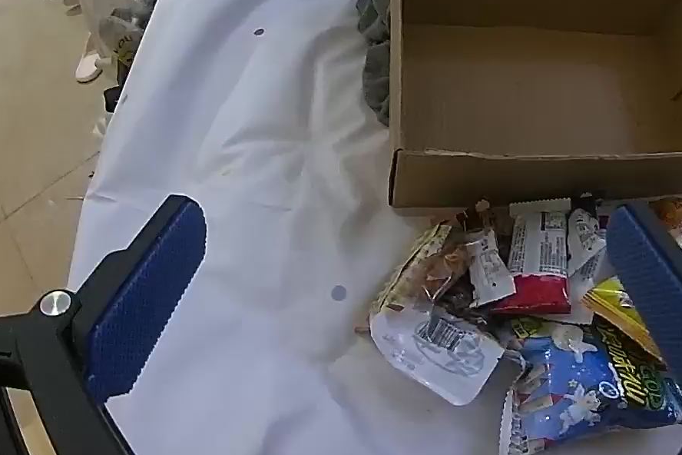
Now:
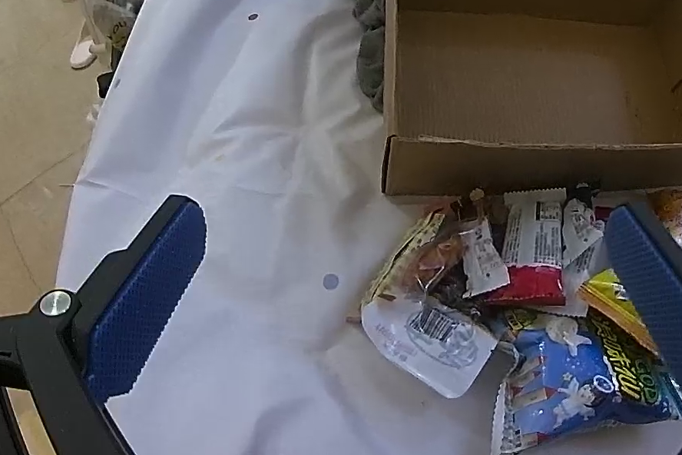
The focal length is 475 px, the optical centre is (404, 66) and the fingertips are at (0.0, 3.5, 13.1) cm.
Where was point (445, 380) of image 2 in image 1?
[452, 387]
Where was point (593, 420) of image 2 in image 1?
[599, 425]
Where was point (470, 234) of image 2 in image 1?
[476, 244]
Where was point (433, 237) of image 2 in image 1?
[440, 249]
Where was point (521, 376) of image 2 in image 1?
[527, 384]
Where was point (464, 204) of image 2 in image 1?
[470, 215]
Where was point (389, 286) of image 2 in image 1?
[397, 296]
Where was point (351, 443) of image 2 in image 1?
[358, 450]
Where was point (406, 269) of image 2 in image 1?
[413, 280]
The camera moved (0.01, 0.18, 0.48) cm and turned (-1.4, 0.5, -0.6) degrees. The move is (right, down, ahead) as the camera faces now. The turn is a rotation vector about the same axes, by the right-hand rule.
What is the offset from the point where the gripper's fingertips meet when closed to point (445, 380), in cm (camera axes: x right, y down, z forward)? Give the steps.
Match in image 1: (452, 387)
Lens distortion: too large to triangulate
Estimated depth ≈ 19.9 cm
Right of the camera ≈ 2.0 cm
Down from the camera ≈ 15.7 cm
Offset = (right, down, depth) - fingertips = (2.0, 15.7, 19.9) - (0.0, 3.5, 13.1) = (2.0, 12.2, 6.8) cm
Between the fingers? no
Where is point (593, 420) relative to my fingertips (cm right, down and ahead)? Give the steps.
Match in image 1: (599, 425)
Lens distortion: too large to triangulate
Estimated depth ≈ 16.9 cm
Right of the camera ≈ 9.2 cm
Down from the camera ≈ 17.2 cm
Offset = (right, down, depth) - fingertips = (9.2, 17.2, 16.9) - (0.0, 3.5, 13.1) = (9.2, 13.7, 3.8) cm
Between the fingers? no
